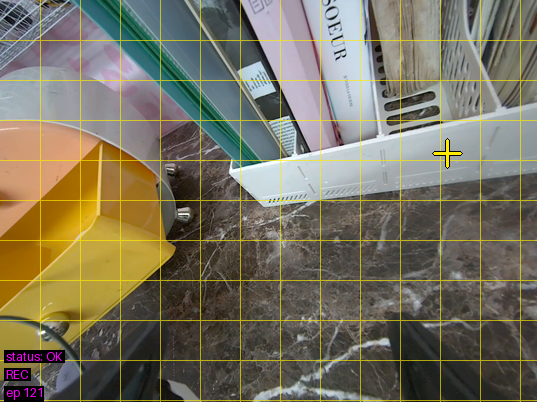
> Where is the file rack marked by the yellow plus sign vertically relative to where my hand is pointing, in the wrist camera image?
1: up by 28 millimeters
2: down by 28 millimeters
1
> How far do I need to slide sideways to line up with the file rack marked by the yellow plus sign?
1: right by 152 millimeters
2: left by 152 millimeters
1
